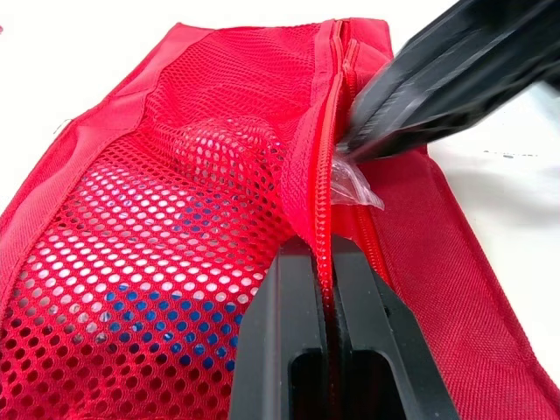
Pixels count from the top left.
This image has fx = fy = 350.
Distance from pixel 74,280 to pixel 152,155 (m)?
About 0.058 meters, straight-line.
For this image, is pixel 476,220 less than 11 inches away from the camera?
Yes.
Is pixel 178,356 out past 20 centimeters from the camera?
No.
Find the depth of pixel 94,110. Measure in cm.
It's about 18.0 centimeters away.
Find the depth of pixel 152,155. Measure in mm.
Roughly 138 millimeters from the viewpoint.
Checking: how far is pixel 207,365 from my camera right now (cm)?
Roughly 8.4 centimeters from the viewpoint.
